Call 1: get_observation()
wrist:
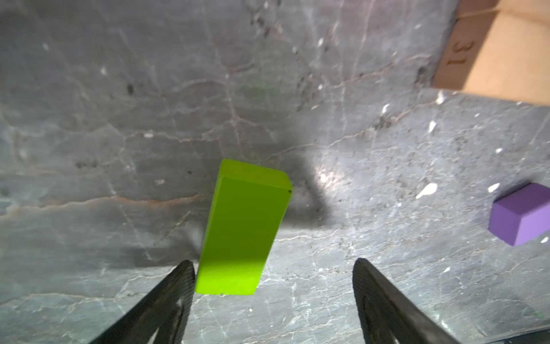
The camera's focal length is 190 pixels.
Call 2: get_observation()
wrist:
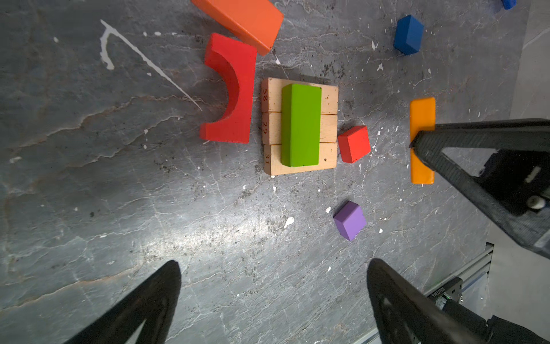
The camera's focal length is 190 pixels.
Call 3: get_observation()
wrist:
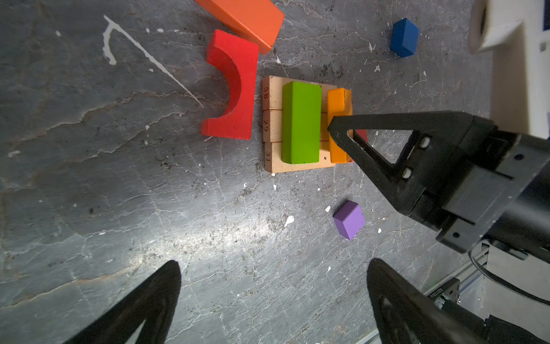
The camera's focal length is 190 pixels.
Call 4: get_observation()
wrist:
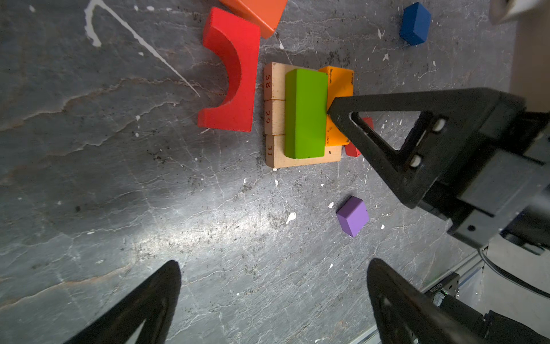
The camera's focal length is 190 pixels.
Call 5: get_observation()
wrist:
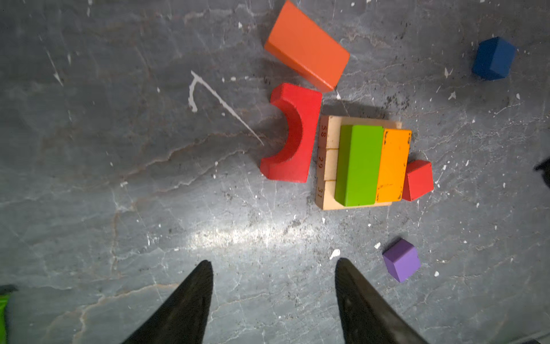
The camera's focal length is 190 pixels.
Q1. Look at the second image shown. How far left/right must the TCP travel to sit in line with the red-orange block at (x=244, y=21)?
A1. Close to 1.9 cm left.

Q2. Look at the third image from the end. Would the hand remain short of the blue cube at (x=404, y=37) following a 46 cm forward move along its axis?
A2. no

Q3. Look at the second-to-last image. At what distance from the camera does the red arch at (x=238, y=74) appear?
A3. I'd estimate 11.9 cm.

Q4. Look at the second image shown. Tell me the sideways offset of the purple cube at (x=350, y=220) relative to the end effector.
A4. Roughly 8.7 cm right for the purple cube at (x=350, y=220).

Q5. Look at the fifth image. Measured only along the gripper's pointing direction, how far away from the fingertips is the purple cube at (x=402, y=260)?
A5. Close to 7.4 cm.

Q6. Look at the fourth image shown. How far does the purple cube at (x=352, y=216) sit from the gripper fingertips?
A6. 14.3 cm away.

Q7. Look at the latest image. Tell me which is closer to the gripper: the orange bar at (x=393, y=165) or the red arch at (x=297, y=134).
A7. The red arch is the closer one.

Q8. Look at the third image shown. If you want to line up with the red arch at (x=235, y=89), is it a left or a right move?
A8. Pretty sure it's left.

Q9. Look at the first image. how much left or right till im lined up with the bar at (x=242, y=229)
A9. Around 1.3 cm left.

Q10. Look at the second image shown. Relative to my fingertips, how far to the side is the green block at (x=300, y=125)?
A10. Just about 2.2 cm right.

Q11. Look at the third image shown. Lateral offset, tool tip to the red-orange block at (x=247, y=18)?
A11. Looks like 1.8 cm left.

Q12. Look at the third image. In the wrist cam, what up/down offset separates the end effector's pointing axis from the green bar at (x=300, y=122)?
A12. Shift 4.5 cm up to line up.

